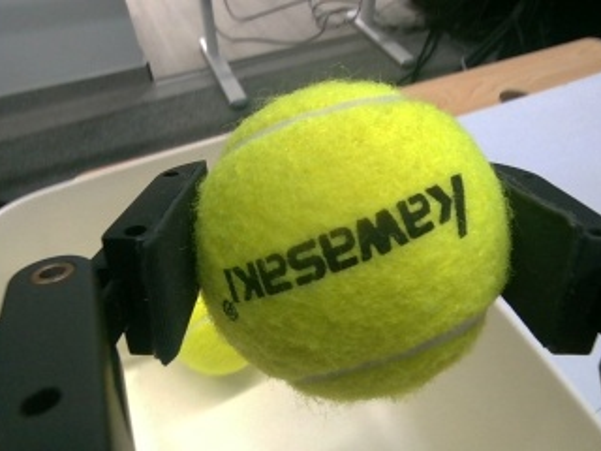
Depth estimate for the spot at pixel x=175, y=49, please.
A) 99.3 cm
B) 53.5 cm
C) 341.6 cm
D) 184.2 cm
D) 184.2 cm
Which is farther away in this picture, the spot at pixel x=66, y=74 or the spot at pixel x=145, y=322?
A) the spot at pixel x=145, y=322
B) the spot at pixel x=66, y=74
B) the spot at pixel x=66, y=74
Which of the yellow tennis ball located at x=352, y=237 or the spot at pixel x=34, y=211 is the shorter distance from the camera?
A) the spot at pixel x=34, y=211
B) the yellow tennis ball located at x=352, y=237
B) the yellow tennis ball located at x=352, y=237
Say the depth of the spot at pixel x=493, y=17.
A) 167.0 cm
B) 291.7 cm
A) 167.0 cm
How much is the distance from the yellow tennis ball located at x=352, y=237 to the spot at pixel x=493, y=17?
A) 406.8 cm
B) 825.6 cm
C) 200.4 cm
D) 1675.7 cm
C) 200.4 cm
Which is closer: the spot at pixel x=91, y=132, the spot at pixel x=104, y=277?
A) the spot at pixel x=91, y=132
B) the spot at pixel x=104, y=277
B) the spot at pixel x=104, y=277
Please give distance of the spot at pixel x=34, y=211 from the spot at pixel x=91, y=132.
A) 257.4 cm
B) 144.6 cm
B) 144.6 cm
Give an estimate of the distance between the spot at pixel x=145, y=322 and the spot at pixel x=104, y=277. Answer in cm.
1.1 cm.
